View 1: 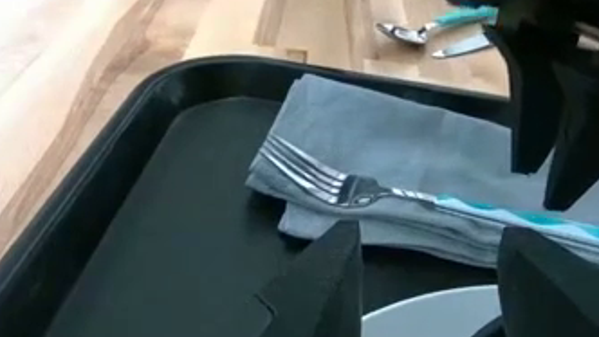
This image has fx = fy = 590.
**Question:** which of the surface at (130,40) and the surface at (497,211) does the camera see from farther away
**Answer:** The surface at (130,40).

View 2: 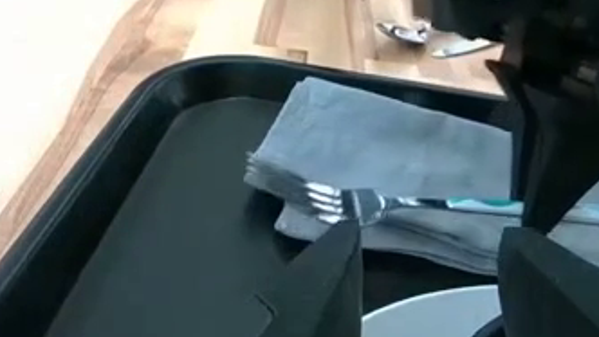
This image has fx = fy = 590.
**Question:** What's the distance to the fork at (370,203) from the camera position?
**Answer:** 302 mm.

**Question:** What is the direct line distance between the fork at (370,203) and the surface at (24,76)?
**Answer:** 239 mm.

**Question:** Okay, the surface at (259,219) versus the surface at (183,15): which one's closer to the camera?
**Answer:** The surface at (259,219).

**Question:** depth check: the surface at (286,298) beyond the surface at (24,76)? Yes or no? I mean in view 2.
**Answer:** No.

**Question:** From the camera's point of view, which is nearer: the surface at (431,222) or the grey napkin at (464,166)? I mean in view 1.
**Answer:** The surface at (431,222).

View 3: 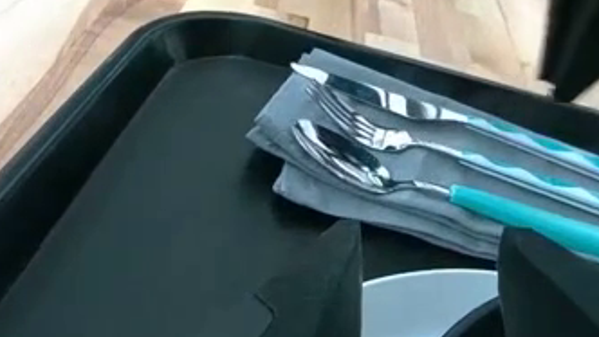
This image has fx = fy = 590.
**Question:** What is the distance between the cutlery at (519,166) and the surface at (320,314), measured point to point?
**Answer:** 295 mm.

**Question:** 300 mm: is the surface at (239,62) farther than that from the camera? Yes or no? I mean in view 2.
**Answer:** Yes.

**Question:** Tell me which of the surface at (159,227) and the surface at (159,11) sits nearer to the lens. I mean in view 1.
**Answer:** The surface at (159,227).

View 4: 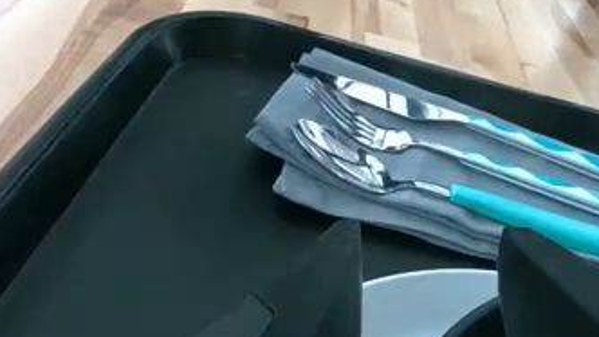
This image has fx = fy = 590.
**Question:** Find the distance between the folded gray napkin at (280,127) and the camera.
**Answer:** 303 mm.

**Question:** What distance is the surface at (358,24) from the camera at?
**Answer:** 460 mm.

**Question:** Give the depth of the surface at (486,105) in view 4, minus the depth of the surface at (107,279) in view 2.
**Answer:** 116 mm.

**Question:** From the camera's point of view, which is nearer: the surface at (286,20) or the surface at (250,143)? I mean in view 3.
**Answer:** The surface at (250,143).

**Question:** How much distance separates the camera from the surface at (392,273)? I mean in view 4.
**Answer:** 269 mm.

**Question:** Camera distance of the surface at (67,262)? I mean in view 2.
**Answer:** 262 mm.

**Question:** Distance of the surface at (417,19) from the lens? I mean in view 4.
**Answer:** 491 mm.

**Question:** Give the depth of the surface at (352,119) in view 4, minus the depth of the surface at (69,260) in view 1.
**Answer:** 65 mm.

